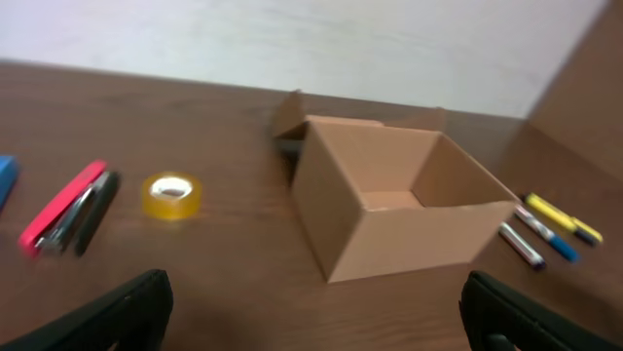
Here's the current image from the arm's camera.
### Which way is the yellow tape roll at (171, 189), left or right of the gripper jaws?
Left

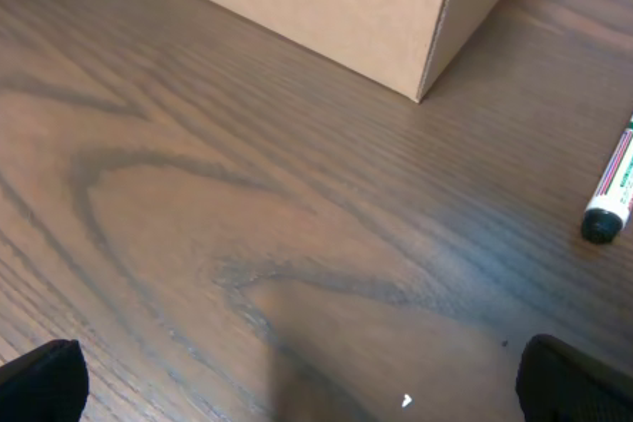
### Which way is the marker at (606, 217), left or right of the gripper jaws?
Right

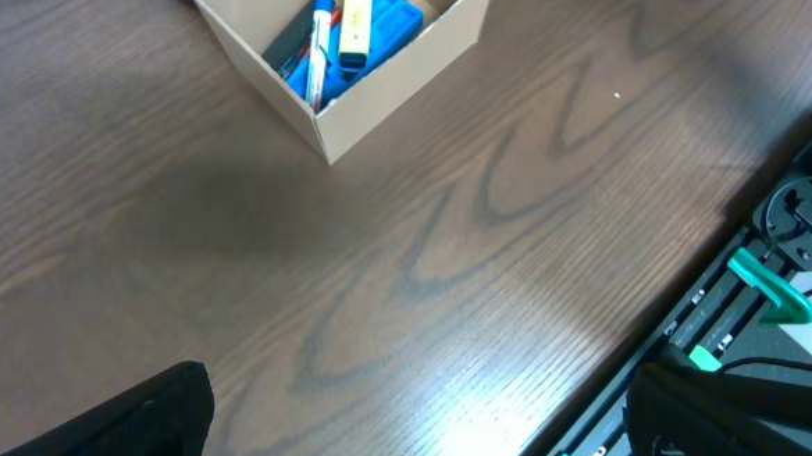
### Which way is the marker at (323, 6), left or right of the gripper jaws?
Left

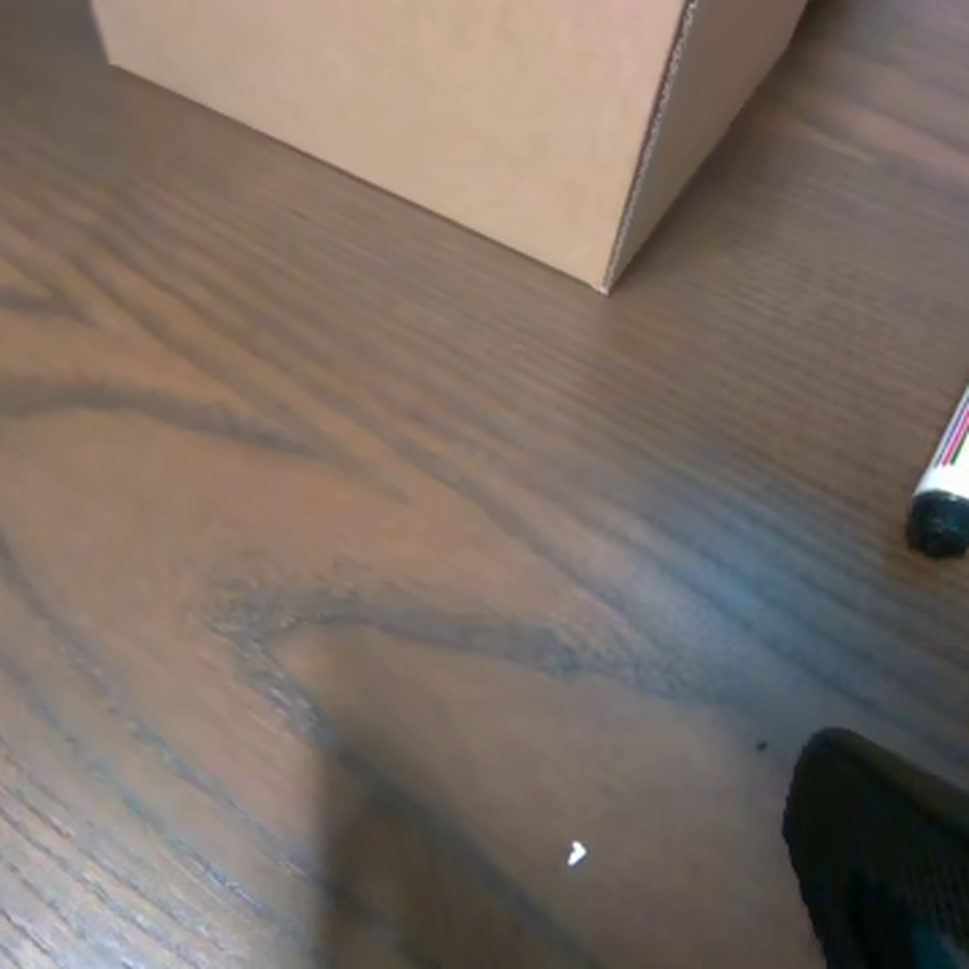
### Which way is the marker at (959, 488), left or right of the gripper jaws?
Right

